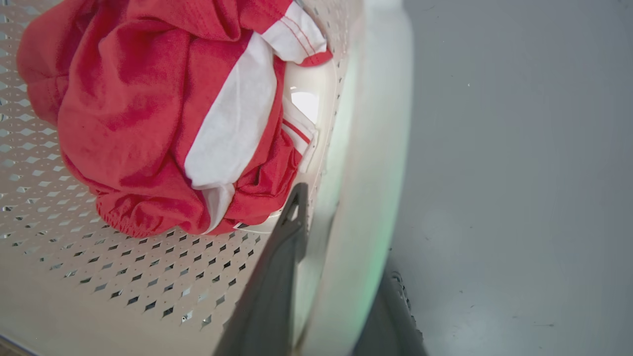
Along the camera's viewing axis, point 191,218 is 7 in out.
